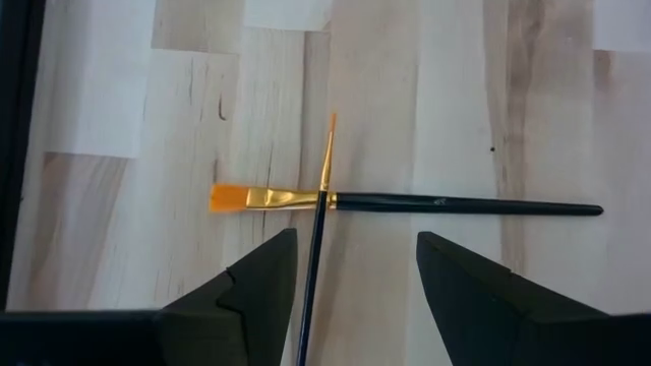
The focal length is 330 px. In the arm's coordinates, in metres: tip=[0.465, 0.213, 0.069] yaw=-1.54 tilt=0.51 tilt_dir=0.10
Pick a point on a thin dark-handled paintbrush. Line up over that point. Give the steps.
Thin dark-handled paintbrush: pixel (321, 196)
Spot straight below the gripper: (354, 242)
Error right in the image ≈ -0.014 m
Error up in the image ≈ 0.020 m
Image right, in the arm's axes = (cos(yaw), sin(yaw)) = (cos(-1.54), sin(-1.54)) = (0.031, -1.000)
Image up, in the arm's axes = (-sin(yaw), cos(yaw)) = (1.000, 0.031)
Move = error right × image right + error up × image up = -0.014 × (0.031, -1.000) + 0.020 × (1.000, 0.031) = (0.020, 0.015) m
Target = tip + move = (0.465, 0.213) + (0.020, 0.015) = (0.485, 0.228) m
Length of the move = √(0.020² + 0.015²) = 0.025 m
Lined up before the move (within 0.02 m)? 0.025 ≥ 0.02, so no
